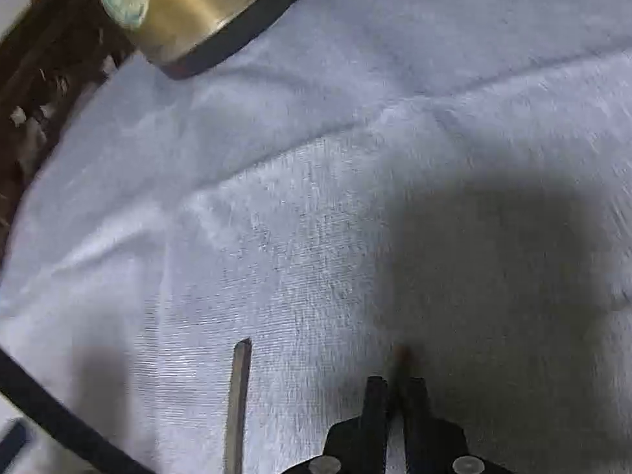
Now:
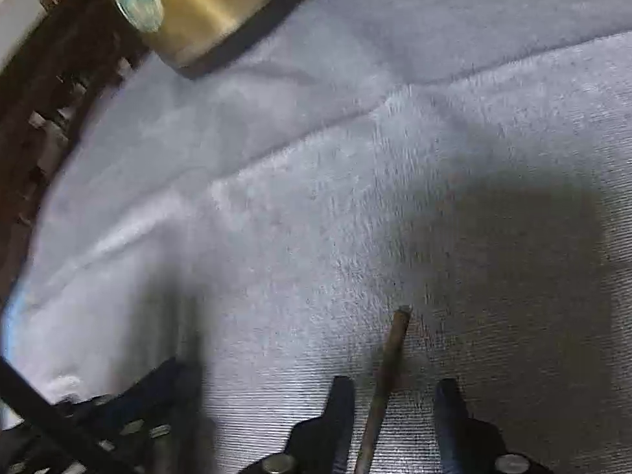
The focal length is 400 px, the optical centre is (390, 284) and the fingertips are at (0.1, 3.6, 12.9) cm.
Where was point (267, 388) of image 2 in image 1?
[255, 422]
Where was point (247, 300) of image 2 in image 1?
[230, 323]
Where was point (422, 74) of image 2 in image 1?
[425, 84]
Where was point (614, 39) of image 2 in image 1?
[627, 56]
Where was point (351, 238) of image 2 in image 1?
[344, 261]
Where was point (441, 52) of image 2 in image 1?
[444, 62]
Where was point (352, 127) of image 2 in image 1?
[348, 139]
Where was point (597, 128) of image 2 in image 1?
[611, 149]
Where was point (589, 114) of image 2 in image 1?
[603, 134]
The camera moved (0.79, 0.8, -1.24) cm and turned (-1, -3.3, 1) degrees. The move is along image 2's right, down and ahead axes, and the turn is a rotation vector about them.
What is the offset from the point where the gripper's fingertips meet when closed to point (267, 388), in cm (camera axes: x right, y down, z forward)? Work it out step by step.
In image 1: (255, 422)
Lens distortion: too large to triangulate
Depth: about 16.1 cm
Right of the camera: about -5.3 cm
Down from the camera: about 4.5 cm
From the fingertips = (right, down, depth) - fingertips = (-5.3, 4.5, 16.1) - (0.1, 3.6, 12.9) = (-5.4, 0.9, 3.2) cm
Between the fingers? no
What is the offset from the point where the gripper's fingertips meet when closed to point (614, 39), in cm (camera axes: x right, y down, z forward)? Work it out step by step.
In image 1: (627, 56)
Lens distortion: large, but it mostly cancels out here
With the camera's turn undone = (627, 56) rotated by (1, 3.3, -1) degrees = (658, 33)
Disparity in x = 658 - 614 = 44 px
Pixels from centre = 658 - 390 = 268 px
Depth = (focal length * move right - pixels from centre * move ahead) / disparity = (400 * 0.79 - 268 * (-1.24)) / 44 = (316 - (-332.32)) / 44 = 648.32 / 44 = 14.7 cm
Right of the camera: about 11.1 cm
Down from the camera: about -12.1 cm
From the fingertips = (right, down, depth) - fingertips = (11.1, -12.1, 14.7) - (0.1, 3.6, 12.9) = (11.0, -15.7, 1.8) cm
Between the fingers? no
